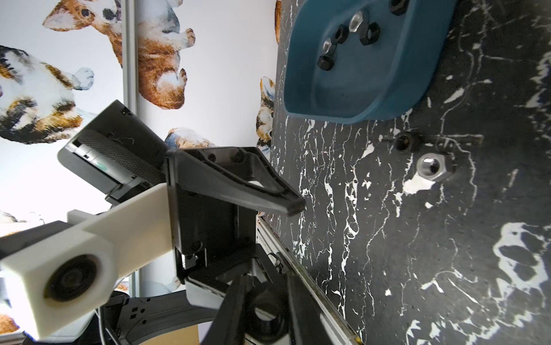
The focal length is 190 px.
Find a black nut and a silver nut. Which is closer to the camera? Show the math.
Black nut: at (368, 30), depth: about 25.4 cm
Silver nut: at (435, 164), depth: about 18.6 cm
Comparison: 18.6 < 25.4
Closer to the camera: silver nut
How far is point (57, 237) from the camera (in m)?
0.106
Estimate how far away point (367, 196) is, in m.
0.261
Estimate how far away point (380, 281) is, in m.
0.239
